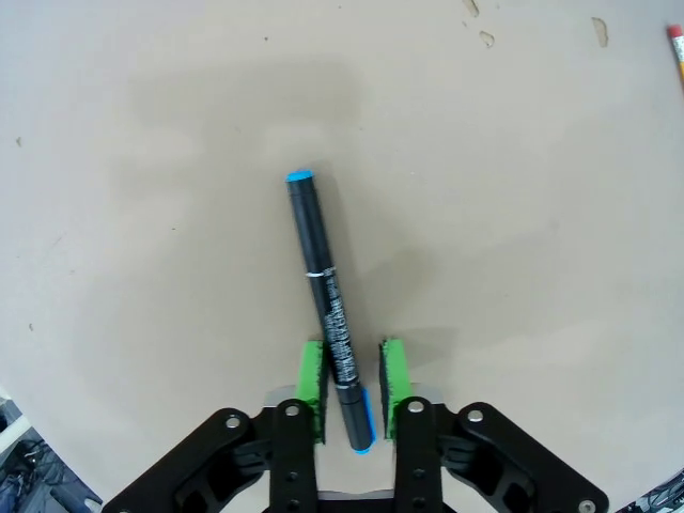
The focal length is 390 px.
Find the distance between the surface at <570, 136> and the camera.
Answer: 126 millimeters
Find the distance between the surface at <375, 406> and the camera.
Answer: 171 millimeters
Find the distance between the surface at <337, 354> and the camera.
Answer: 146 millimeters
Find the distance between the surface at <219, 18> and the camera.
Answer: 108 millimeters
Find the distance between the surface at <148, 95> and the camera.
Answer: 117 millimeters
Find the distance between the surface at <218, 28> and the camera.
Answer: 110 millimeters
